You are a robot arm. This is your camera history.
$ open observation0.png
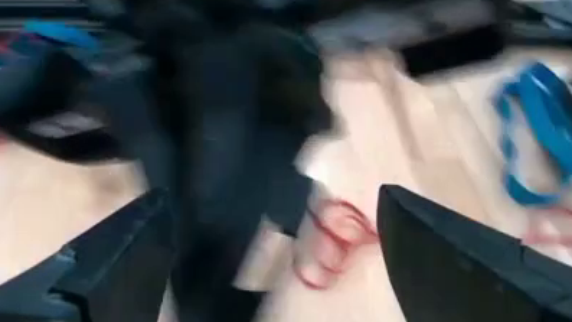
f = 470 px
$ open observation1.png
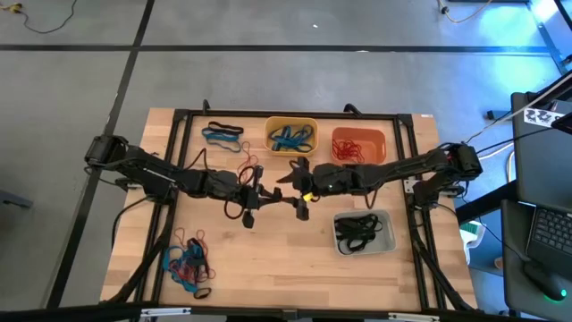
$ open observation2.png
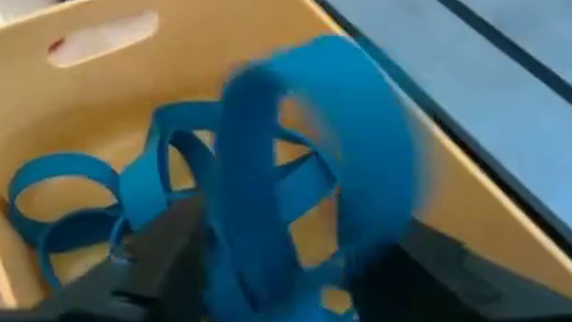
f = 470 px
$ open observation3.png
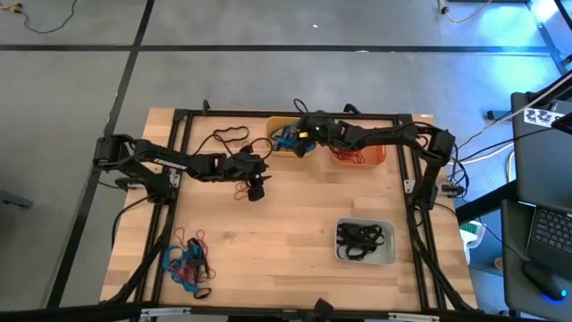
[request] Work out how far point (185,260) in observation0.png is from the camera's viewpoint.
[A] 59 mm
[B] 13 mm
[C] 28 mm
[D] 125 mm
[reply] D
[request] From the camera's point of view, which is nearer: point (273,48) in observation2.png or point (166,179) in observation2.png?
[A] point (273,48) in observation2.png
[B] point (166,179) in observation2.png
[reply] B
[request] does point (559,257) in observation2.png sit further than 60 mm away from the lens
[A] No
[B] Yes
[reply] B
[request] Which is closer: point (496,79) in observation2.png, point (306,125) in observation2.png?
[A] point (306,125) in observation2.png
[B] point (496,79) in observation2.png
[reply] A
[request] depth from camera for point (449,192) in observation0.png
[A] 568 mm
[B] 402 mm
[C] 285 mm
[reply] B
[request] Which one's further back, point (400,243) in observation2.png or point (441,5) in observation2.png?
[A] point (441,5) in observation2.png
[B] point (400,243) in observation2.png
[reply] A
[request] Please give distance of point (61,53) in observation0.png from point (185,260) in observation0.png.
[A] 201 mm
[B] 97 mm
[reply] B
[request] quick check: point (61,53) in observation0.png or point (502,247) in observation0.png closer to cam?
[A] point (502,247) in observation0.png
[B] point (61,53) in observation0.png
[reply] A
